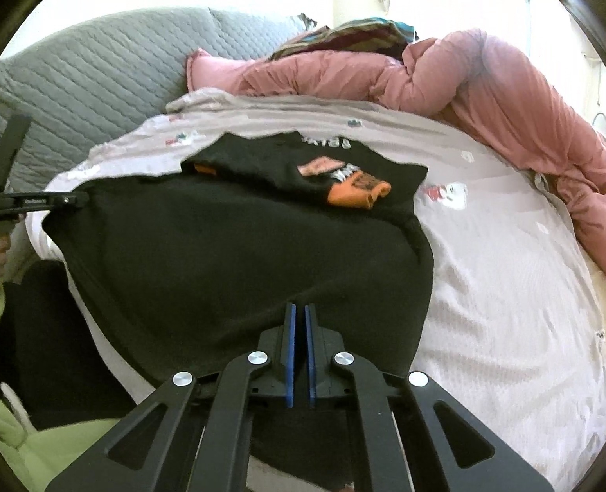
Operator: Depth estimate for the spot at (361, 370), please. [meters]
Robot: 0.069 m
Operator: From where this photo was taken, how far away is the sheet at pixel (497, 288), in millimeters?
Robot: 187 mm
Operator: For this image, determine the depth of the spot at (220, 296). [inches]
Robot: 7.0 in
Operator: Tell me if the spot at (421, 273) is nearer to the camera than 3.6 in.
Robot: no
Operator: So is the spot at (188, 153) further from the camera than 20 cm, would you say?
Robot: yes
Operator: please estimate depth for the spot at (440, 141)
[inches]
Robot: 18.8 in
